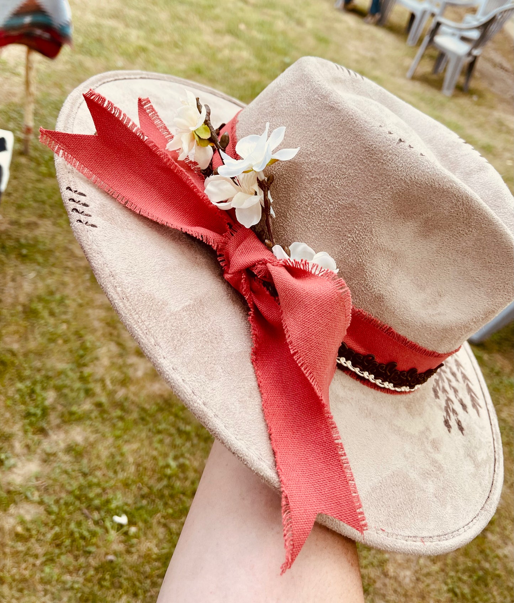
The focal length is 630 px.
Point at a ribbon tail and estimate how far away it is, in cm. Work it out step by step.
Pixel: (298, 436)
Edges: (255, 287), (296, 557)
Size in pixels = √((296 - 255)² + (557 - 287)²) = 273 px
True size ≈ 15.7 cm
Depth = focal length × true size / size in pixels = 630 × 15.7 / 273 = 36.2 cm
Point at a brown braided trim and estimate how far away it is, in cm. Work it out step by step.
Pixel: (382, 371)
Edges: (337, 358), (425, 382)
Size in pixels = √((425 - 337)² + (382 - 358)²) = 91 px
True size ≈ 6.1 cm
Depth = focal length × true size / size in pixels = 630 × 6.1 / 91 = 42.2 cm
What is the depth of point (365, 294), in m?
0.397
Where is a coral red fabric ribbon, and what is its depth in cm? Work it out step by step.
Pixel: (269, 293)
Edges: (91, 91), (363, 529)
Size in pixels = √((363 - 91)² + (529 - 91)²) = 516 px
True size ≈ 30.7 cm
Depth = focal length × true size / size in pixels = 630 × 30.7 / 516 = 37.5 cm
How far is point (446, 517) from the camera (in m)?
0.405
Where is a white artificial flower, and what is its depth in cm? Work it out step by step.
Pixel: (256, 153)
Edges: (217, 171), (299, 148)
Size in pixels = √((299 - 217)² + (171 - 148)²) = 85 px
True size ≈ 5.1 cm
Depth = focal length × true size / size in pixels = 630 × 5.1 / 85 = 37.8 cm
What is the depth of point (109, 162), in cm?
40.1
